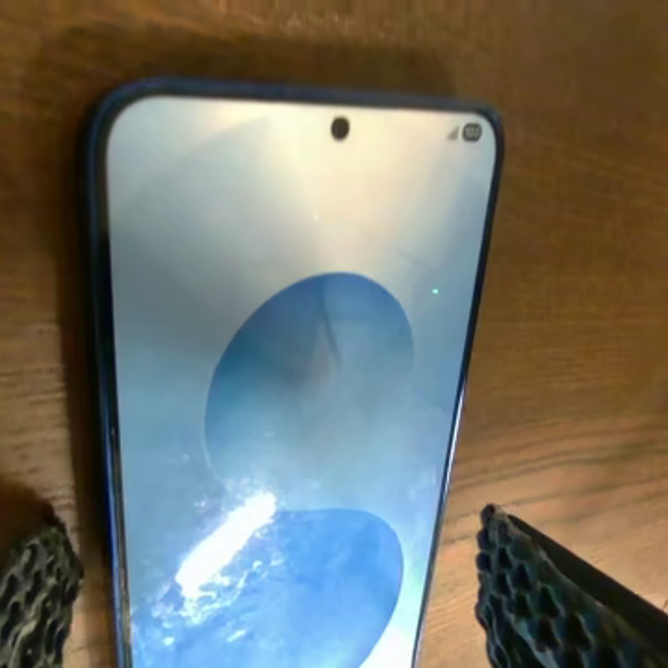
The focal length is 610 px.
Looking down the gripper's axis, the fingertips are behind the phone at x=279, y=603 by 1.2 centimetres.
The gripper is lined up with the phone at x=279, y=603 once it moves 0.1 centimetres to the right and 2.7 centimetres down.
